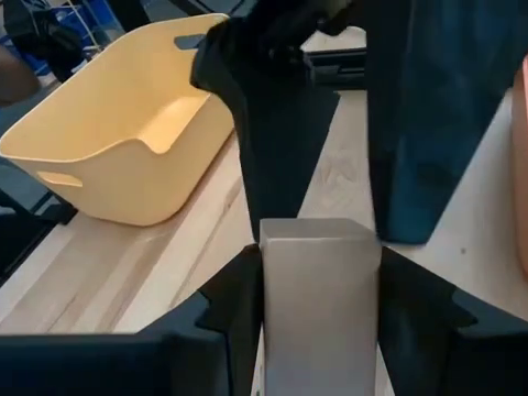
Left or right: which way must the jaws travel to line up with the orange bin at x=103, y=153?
Pretty sure it's left.
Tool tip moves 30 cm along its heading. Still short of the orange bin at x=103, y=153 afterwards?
no
